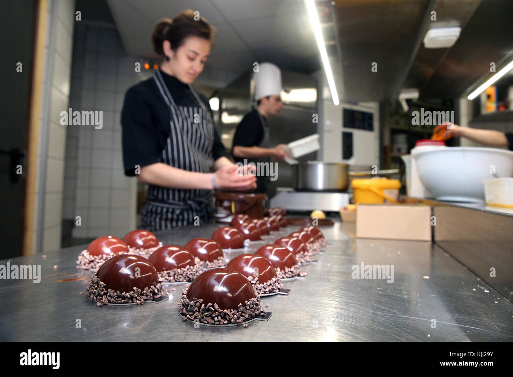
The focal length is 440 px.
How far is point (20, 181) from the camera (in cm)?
150.1
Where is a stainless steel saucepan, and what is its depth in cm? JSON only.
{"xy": [328, 175], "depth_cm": 169.1}
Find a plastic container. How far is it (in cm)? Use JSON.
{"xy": [412, 168], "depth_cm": 142.8}
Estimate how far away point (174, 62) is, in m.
1.32
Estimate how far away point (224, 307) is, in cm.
59.8
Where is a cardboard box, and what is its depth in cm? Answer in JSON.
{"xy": [394, 221], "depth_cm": 108.9}
